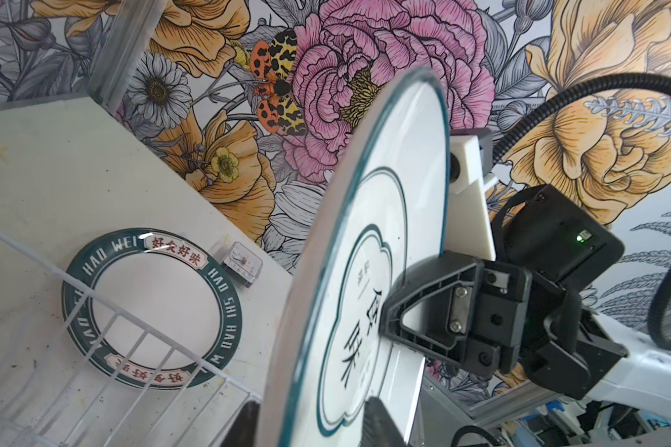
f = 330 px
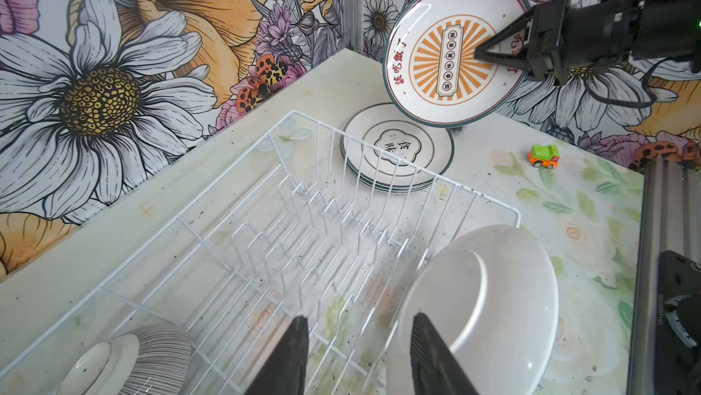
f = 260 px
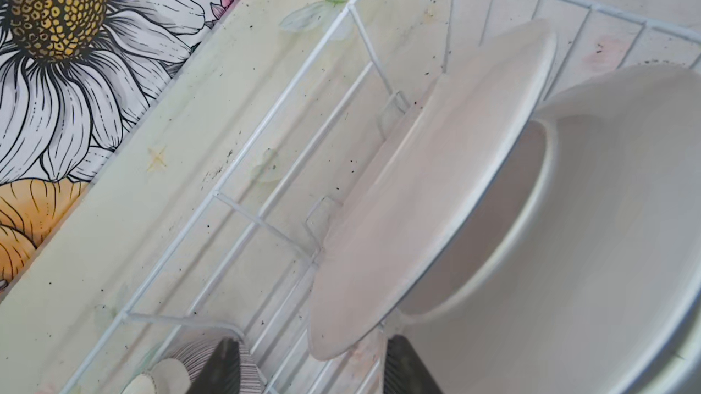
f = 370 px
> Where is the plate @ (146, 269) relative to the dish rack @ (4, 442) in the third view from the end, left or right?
right
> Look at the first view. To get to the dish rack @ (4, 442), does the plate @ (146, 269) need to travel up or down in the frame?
down
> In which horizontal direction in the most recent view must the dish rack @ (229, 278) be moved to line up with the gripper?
right
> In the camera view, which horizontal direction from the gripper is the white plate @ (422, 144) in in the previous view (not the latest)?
right
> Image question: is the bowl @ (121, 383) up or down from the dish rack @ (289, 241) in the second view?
down
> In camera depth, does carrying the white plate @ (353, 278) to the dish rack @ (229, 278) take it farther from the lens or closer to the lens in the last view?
farther
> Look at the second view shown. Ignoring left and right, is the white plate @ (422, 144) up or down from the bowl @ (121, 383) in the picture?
up
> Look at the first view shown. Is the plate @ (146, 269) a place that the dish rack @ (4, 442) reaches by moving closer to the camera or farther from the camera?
farther
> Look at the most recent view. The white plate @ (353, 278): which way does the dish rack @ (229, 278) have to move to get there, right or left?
right
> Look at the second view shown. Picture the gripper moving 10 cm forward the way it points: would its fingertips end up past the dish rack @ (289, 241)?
no
